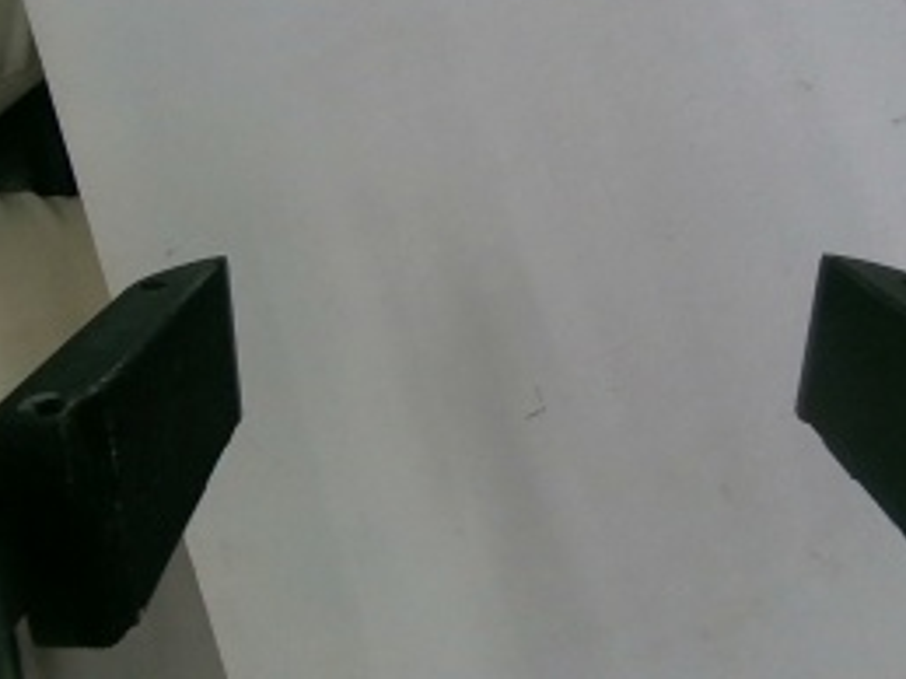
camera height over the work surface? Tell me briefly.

The lens's height over the work surface is 8.0 inches.

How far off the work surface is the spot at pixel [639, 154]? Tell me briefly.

The spot at pixel [639, 154] is 0.0 inches above the work surface.

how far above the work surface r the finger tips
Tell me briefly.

The tool tip's height over the work surface is 3.6 inches.

